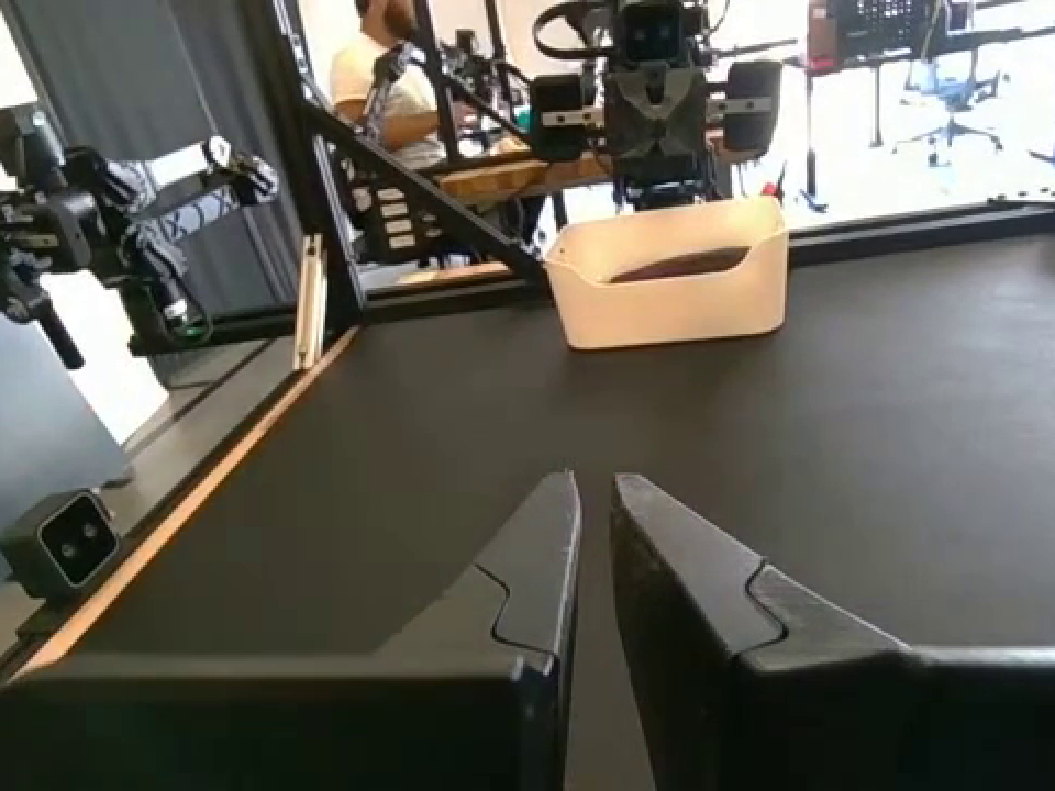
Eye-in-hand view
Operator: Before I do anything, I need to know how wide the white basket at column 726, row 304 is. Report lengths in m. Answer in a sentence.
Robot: It measures about 0.190 m.
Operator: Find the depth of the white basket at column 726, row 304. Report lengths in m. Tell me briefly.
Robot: Depth: 0.580 m.
